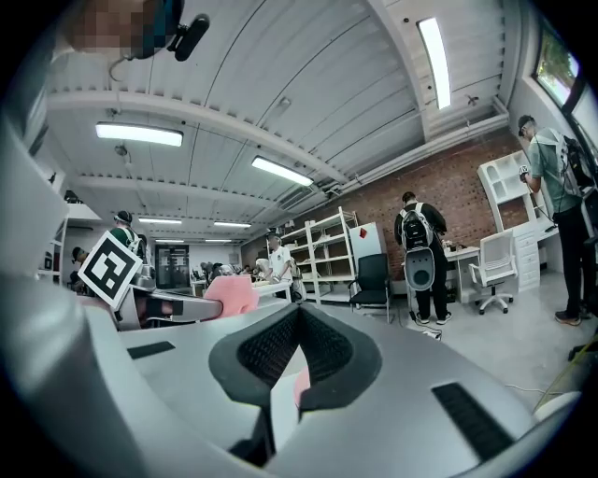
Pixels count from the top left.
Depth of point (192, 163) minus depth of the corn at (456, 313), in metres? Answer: No corn in this image
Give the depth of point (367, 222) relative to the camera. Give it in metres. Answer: 2.80 m
